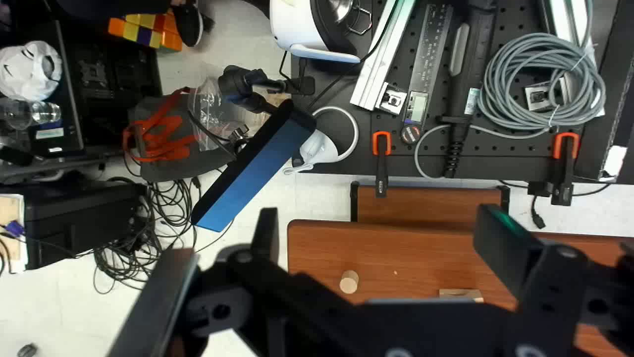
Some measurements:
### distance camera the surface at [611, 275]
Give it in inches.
The surface at [611, 275] sits about 4.4 in away.

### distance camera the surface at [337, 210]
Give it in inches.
The surface at [337, 210] sits about 58.4 in away.

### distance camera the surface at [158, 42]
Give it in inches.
The surface at [158, 42] sits about 50.3 in away.

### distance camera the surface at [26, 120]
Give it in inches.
The surface at [26, 120] sits about 44.1 in away.

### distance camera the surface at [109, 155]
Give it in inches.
The surface at [109, 155] sits about 53.2 in away.

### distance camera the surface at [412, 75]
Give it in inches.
The surface at [412, 75] sits about 22.4 in away.

